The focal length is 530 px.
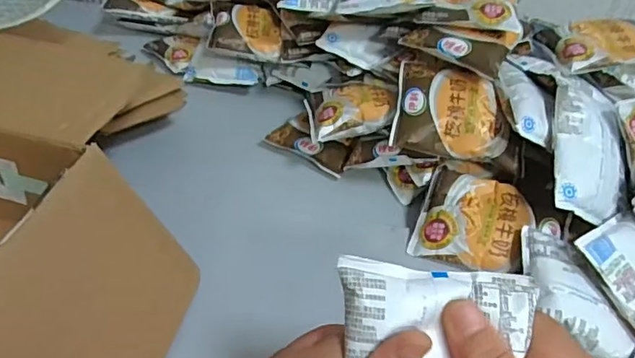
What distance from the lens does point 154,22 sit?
2.447ft

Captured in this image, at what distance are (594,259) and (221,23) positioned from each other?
0.477m

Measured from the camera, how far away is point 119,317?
1.176 ft

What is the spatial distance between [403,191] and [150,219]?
262mm

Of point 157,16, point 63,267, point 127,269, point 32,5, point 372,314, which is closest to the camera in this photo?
point 372,314

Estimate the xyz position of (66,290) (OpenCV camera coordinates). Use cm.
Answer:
(-15.7, 7.0, 33.4)

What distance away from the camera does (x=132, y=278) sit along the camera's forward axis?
378 millimetres

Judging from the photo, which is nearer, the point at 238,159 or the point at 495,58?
the point at 495,58

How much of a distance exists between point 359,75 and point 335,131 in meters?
0.092

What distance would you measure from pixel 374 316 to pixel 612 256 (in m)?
0.274

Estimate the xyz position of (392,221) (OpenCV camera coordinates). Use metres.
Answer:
(0.073, 0.041, 0.522)

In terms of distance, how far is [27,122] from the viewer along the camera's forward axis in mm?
397

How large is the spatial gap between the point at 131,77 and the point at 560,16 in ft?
1.989

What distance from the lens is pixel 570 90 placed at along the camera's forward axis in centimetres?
47.8

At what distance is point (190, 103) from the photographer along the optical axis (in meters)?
0.653

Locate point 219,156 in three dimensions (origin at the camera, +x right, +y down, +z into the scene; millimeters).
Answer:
(-105, -24, 573)

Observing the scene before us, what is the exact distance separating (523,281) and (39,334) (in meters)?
0.270

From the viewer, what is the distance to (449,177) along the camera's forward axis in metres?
0.513

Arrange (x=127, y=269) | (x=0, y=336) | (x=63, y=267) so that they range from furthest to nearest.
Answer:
1. (x=127, y=269)
2. (x=63, y=267)
3. (x=0, y=336)

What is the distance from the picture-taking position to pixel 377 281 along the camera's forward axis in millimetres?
255

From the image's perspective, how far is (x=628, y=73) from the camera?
0.529m

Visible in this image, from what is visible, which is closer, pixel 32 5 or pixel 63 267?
pixel 63 267

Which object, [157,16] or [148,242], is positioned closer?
[148,242]
